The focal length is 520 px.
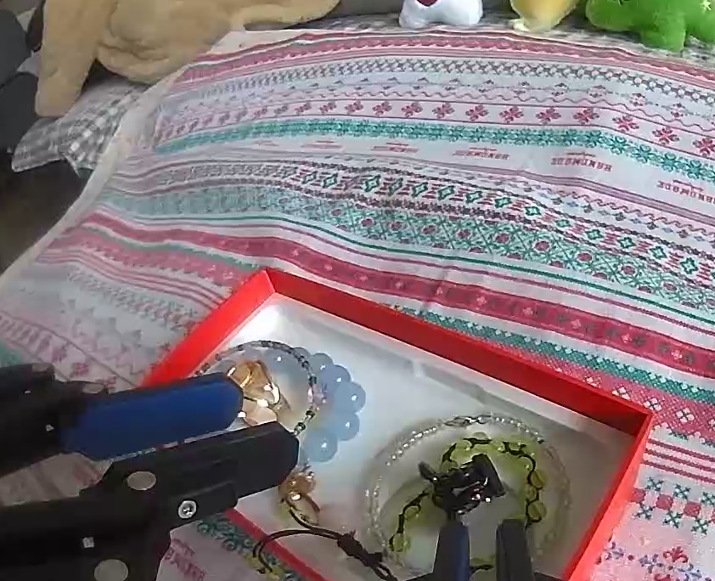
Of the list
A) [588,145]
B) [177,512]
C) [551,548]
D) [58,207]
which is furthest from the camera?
[58,207]

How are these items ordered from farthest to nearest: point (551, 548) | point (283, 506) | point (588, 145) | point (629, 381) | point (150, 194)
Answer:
1. point (150, 194)
2. point (588, 145)
3. point (629, 381)
4. point (283, 506)
5. point (551, 548)

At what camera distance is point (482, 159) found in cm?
34.9

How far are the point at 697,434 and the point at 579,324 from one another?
0.073 meters

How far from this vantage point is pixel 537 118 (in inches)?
14.00

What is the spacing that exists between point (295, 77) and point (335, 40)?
0.061m

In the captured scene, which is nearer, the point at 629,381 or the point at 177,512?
the point at 177,512

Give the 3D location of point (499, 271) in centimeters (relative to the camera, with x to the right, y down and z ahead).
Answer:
(7.0, -1.0, 25.5)

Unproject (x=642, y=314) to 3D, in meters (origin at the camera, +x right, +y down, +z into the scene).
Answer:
(0.127, 0.007, 0.210)

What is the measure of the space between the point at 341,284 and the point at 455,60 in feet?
0.846

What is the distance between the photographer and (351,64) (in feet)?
1.594

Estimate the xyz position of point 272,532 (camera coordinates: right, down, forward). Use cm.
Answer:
(-3.0, 7.5, 15.4)

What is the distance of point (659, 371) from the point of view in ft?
0.637

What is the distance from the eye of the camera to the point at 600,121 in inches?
12.70

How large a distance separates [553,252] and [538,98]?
7.11 inches

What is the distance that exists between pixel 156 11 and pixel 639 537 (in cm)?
104.5

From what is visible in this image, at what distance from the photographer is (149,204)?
460 millimetres

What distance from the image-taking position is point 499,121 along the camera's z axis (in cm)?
37.1

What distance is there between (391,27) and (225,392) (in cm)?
63.6

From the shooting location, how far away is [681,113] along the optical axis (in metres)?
0.309

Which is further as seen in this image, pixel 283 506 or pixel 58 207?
pixel 58 207

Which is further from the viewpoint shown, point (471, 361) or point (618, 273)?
point (618, 273)

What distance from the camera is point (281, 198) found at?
0.351m
